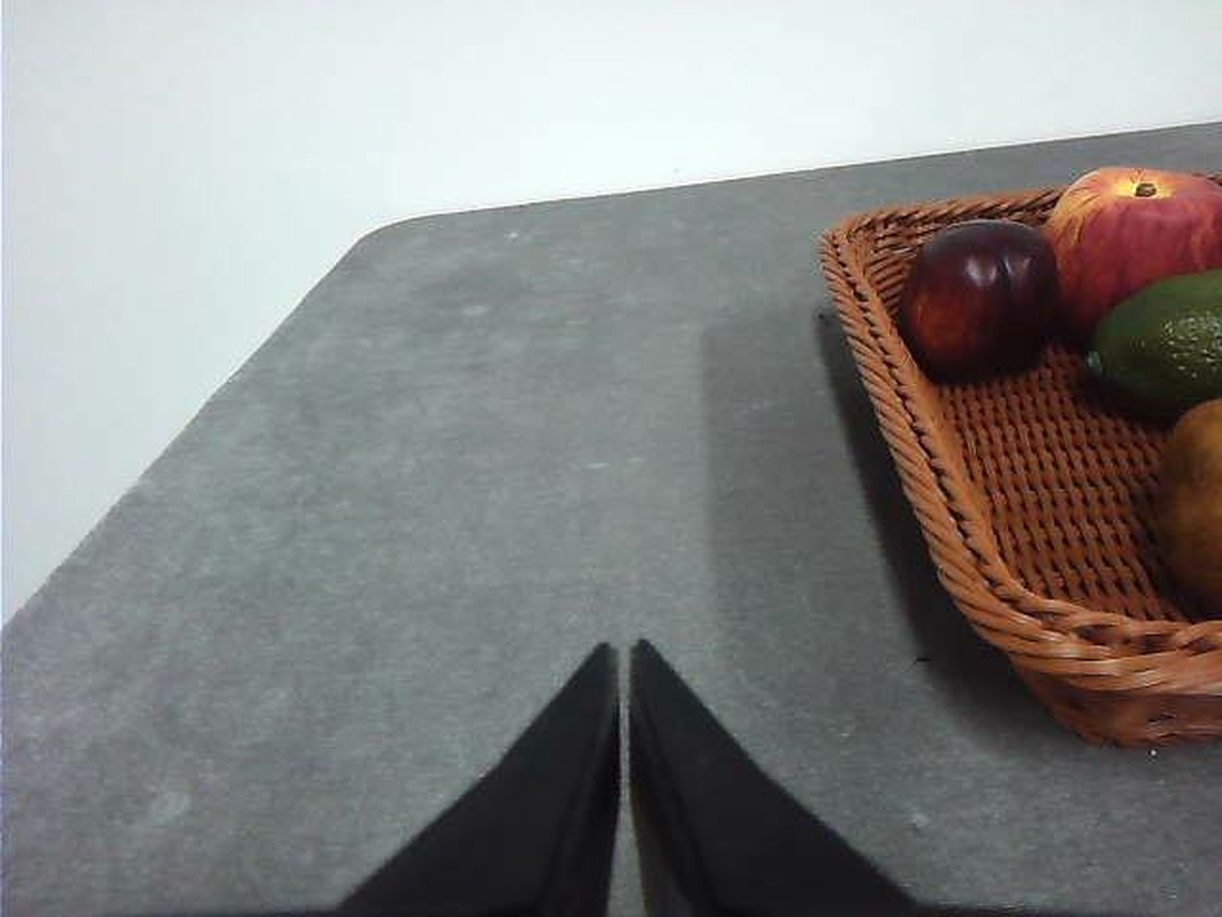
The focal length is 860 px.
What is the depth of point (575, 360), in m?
0.465
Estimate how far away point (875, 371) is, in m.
0.297
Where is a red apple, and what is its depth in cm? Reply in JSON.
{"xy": [1131, 234], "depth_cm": 33.6}
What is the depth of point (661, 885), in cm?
9.7
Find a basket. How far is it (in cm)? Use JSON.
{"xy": [955, 480], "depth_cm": 24.3}
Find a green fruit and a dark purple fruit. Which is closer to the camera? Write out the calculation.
Green fruit: at (1169, 342), depth ≈ 30.4 cm
Dark purple fruit: at (978, 291), depth ≈ 34.0 cm
Comparison: 30.4 < 34.0
Closer: green fruit
